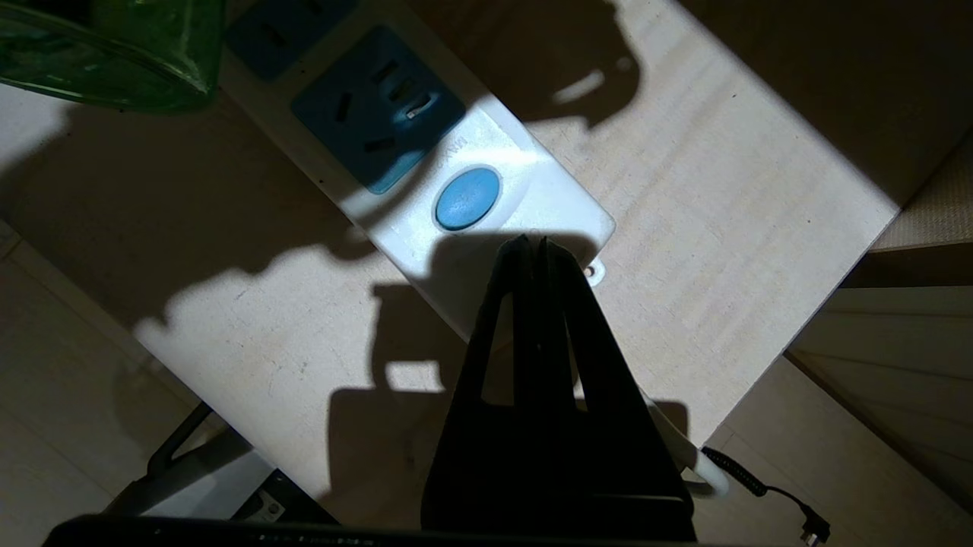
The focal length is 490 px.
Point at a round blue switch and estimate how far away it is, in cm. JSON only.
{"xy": [467, 199], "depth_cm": 13.8}
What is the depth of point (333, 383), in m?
0.168
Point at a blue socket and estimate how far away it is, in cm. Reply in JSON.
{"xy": [378, 106], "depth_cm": 14.4}
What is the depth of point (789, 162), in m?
0.178
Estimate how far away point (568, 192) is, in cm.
14.0
